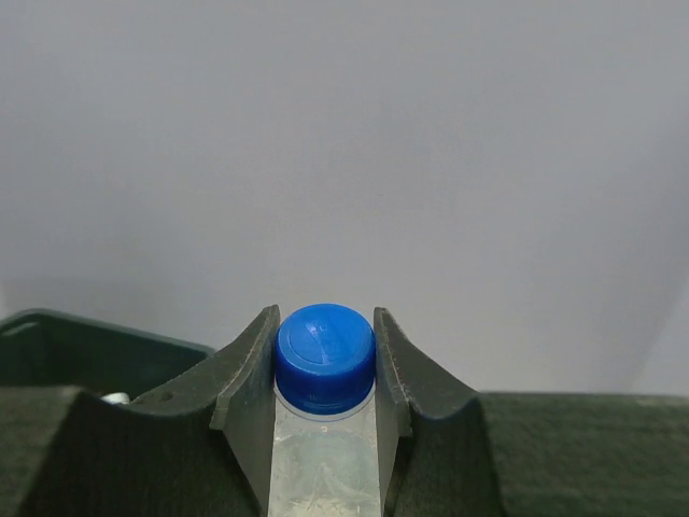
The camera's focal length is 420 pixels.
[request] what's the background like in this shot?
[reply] a plain, pale grey surface
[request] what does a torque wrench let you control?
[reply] how tightly a bolt is turned
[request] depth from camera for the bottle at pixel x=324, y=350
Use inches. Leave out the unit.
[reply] 4.9
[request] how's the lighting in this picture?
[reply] it's soft and a bit dim, with no harsh glare.
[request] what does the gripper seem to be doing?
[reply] gripping a clear bottle with a blue cap
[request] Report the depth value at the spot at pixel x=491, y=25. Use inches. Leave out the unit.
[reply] 22.5
